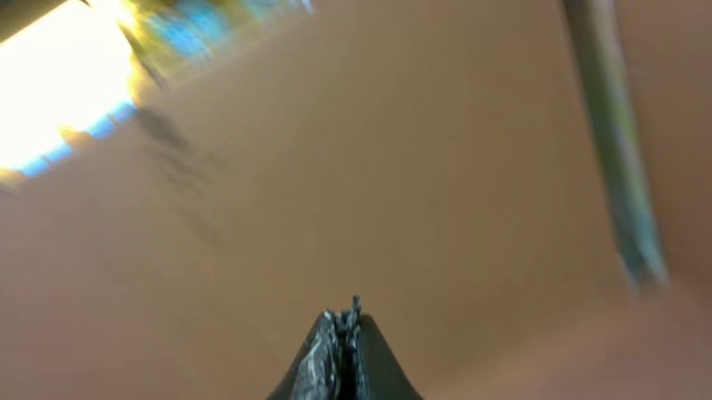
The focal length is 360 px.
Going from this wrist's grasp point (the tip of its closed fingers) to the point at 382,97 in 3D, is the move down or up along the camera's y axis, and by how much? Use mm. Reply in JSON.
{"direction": "up", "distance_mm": 186}

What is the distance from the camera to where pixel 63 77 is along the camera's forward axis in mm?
2071

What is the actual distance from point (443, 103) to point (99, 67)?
2.298 m

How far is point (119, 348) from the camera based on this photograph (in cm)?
62.9

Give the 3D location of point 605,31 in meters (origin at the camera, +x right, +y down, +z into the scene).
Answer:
(0.375, -0.248, 0.530)

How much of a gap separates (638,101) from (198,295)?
767 millimetres

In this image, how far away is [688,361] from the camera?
0.607 metres

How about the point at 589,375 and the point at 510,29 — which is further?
the point at 589,375

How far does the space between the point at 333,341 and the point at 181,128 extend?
0.530m

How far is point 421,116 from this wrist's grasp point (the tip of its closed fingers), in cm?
49.6

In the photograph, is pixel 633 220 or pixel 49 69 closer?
pixel 633 220

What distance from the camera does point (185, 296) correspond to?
0.611m

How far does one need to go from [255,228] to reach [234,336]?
0.215 m

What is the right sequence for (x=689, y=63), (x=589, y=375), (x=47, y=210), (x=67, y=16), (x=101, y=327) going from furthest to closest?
(x=67, y=16) > (x=589, y=375) > (x=101, y=327) > (x=47, y=210) > (x=689, y=63)

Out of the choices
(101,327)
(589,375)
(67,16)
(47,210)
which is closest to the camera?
(47,210)

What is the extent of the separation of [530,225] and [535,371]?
319mm

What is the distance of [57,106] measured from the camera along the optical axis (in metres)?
2.107

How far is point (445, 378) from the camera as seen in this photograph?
720 mm

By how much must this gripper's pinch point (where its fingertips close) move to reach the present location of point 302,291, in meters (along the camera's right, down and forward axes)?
(-0.088, 0.128, 0.536)

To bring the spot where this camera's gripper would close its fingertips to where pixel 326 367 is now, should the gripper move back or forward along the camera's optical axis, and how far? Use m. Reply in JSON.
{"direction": "back", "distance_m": 0.030}

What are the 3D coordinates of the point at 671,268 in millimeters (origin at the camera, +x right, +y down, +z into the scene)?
(591, 130, 663)

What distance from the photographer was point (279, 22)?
0.497 meters

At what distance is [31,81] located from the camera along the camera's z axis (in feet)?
6.751

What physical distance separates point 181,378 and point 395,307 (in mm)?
417

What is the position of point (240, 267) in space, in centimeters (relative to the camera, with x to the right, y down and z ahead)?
(-18.7, 11.6, 60.4)

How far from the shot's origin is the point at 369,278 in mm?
633
